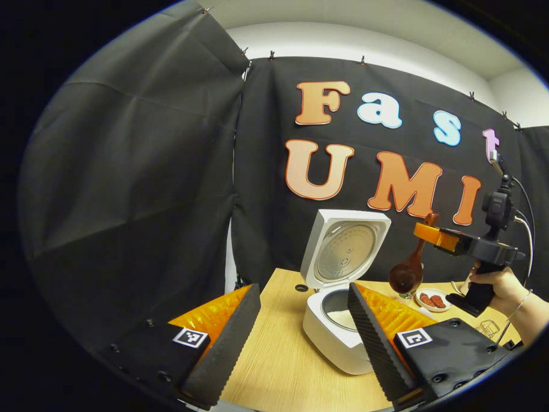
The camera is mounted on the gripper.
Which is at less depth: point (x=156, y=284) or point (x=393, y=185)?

point (x=156, y=284)

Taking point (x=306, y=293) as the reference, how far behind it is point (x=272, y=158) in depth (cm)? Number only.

26.1

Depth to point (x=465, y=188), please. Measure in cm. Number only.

61.8

